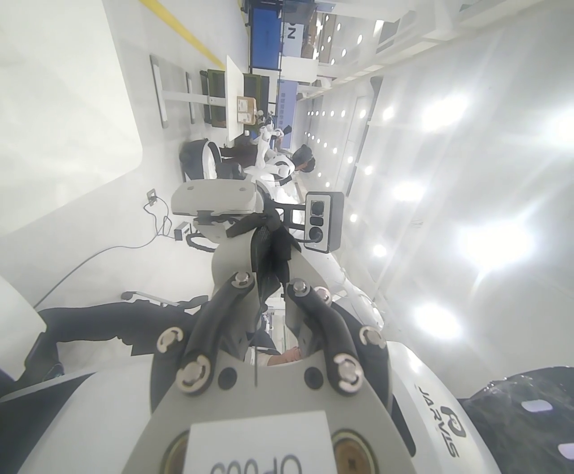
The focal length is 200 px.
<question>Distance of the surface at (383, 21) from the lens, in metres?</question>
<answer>about 4.41 metres</answer>
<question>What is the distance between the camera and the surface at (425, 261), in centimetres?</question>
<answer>about 400 centimetres</answer>
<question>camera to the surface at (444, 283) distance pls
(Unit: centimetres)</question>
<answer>about 372 centimetres</answer>
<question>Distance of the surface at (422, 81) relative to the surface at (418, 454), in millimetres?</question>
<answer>about 5785 millimetres</answer>
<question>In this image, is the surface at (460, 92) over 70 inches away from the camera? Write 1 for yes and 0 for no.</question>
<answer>1</answer>
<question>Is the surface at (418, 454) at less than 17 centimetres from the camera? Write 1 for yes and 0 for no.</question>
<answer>0</answer>
